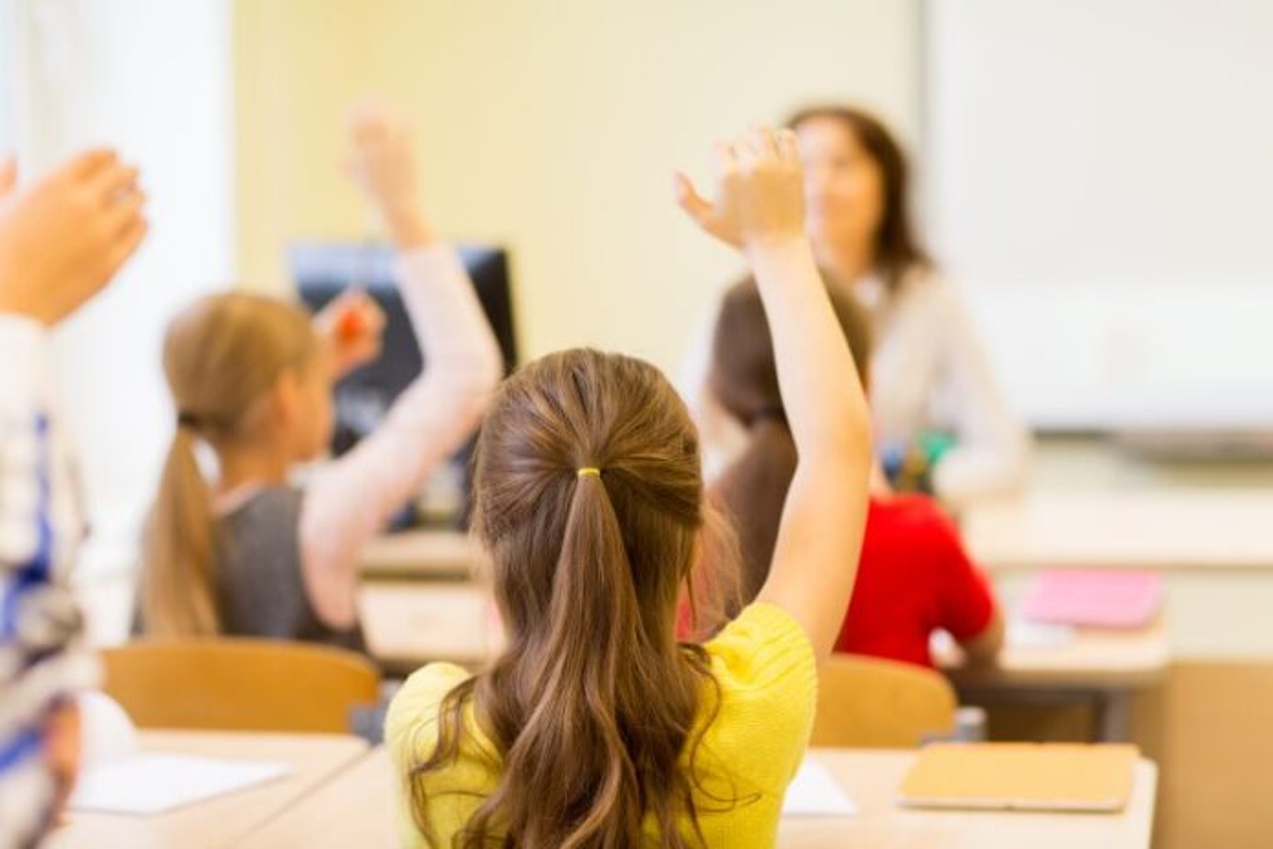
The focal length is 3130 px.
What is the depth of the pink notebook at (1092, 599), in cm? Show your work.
Edge pixels: (1024, 598), (1162, 602)
True size ≈ 21.1 cm
Apparent size = √((1162 - 1024)² + (602 - 598)²) = 138 px
Distance from the camera = focal length · true size / apparent size = 3130 · 21.1 / 138 = 478.6 cm
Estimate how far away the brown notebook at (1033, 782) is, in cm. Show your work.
Edge pixels: (902, 779), (1133, 782)
True size ≈ 20.8 cm
Apparent size = √((1133 - 902)² + (782 - 779)²) = 231 px
Distance from the camera = focal length · true size / apparent size = 3130 · 20.8 / 231 = 281.8 cm
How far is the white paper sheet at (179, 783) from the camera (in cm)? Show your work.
Edge pixels: (80, 778), (281, 777)
True size ≈ 18.9 cm
Apparent size = √((281 - 80)² + (778 - 777)²) = 201 px
Distance from the camera = focal length · true size / apparent size = 3130 · 18.9 / 201 = 294.3 cm
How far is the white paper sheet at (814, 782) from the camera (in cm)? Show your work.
Edge pixels: (782, 806), (856, 807)
True size ≈ 6.6 cm
Apparent size = √((856 - 782)² + (807 - 806)²) = 74 px
Distance from the camera = focal length · true size / apparent size = 3130 · 6.6 / 74 = 279.2 cm
